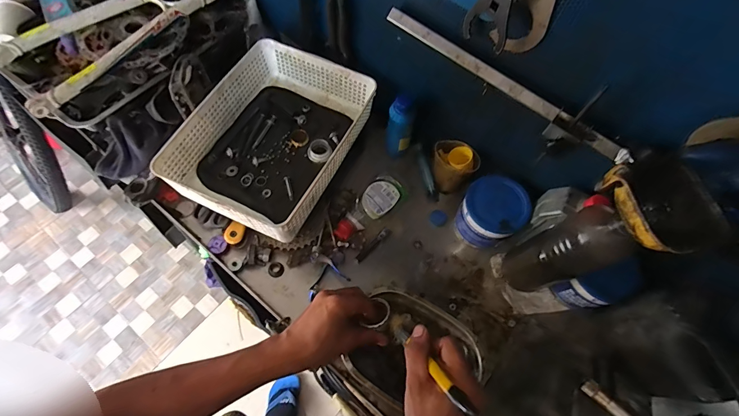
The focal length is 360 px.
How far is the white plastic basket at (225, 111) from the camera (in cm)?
63.7
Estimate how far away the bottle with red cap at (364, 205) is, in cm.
65.1
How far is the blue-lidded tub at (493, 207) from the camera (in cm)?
62.3
